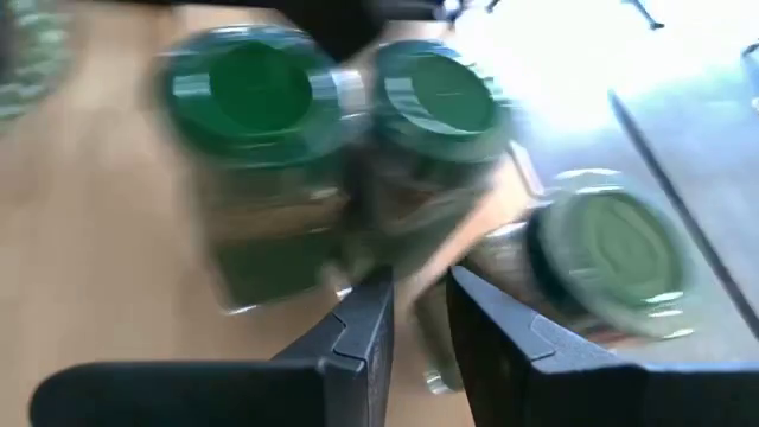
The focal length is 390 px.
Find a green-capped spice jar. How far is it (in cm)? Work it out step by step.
Position in the image: (249, 90)
Edge pixels: (195, 180), (343, 132)
Size in pixels = √((343 - 195)² + (180 - 132)²) = 156 px
Real size ≈ 3.4 cm
Distance = focal length × real size / size in pixels = 390 × 3.4 / 156 = 8.5 cm
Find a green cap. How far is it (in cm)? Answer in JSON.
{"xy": [441, 107], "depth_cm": 10.0}
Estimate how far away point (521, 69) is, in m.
1.716
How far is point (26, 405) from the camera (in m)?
0.166
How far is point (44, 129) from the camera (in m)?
0.227
